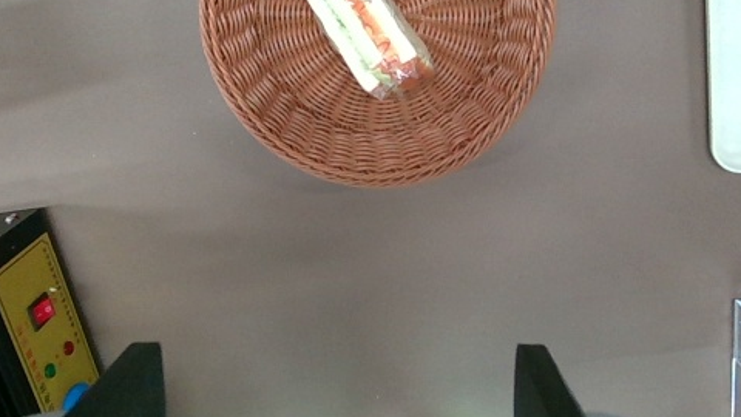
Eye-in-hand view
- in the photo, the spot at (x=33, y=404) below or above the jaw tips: below
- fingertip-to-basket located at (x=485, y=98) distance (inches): 15.8
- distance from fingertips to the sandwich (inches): 12.8
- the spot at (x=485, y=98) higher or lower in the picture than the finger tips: higher
